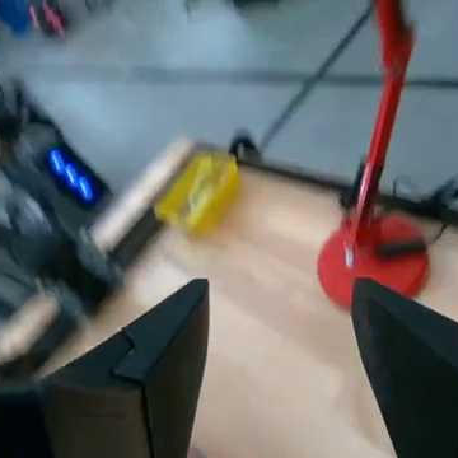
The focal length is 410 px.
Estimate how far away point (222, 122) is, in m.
2.648
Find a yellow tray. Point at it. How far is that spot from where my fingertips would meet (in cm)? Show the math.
Where the fingertips would meet: at (286, 297), depth ≈ 10.9 cm
Yellow tray: at (192, 205), depth ≈ 80.6 cm
Forward = object depth − fingertip depth = 80.6 − 10.9 = 69.7 cm
Right of the fingertips ≈ -11.5 cm
Down from the fingertips ≈ -6.0 cm
Straight-line distance = √(forward² + right² + down²) = √(69.7² + (-11.5)² + (-6.0)²) = 70.9 cm
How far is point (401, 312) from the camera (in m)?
0.083
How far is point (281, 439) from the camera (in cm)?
48.5
